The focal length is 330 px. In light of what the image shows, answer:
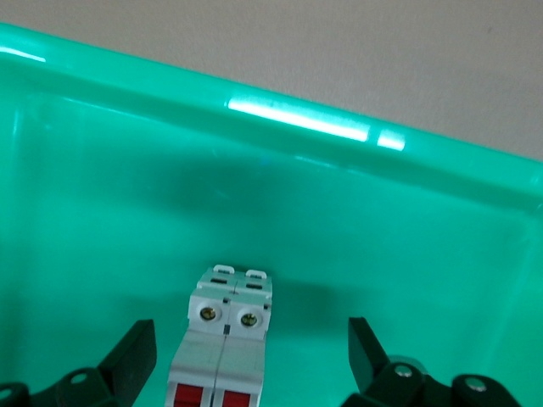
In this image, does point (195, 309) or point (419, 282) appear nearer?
point (195, 309)

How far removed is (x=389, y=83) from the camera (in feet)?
0.542

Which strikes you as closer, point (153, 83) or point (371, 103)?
point (153, 83)

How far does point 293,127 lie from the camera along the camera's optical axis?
14.2 cm

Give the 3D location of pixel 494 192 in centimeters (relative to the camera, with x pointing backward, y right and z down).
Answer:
(-15.7, 10.6, -0.6)

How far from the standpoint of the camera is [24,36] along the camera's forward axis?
13.1 cm

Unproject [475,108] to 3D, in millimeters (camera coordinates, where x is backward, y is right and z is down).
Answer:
(-167, 103, -50)

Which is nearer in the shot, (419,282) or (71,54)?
(71,54)

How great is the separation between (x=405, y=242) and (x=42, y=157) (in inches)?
7.85

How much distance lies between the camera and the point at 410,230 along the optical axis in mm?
176

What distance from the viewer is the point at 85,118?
0.169 metres

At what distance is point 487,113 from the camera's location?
0.548 feet

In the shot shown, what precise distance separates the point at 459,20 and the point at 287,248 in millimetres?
144

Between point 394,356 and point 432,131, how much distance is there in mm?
128

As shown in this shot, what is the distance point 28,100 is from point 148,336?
0.437ft

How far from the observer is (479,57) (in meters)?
0.163

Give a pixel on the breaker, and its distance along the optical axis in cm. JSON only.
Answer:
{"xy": [222, 343], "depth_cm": 13.7}

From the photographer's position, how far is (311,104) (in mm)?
136
